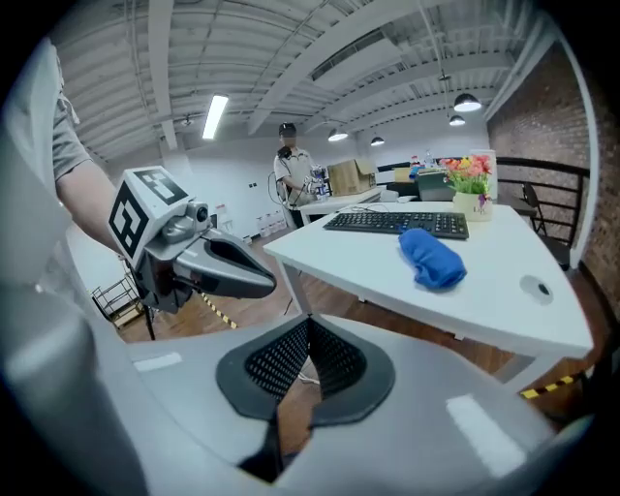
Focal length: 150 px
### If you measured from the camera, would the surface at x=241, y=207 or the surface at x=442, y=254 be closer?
The surface at x=442, y=254.

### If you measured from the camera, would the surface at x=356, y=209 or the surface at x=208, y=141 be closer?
The surface at x=356, y=209.

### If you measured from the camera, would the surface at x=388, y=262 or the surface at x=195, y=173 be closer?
The surface at x=388, y=262.

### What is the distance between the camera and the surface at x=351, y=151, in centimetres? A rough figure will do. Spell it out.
Five hundred twenty centimetres.

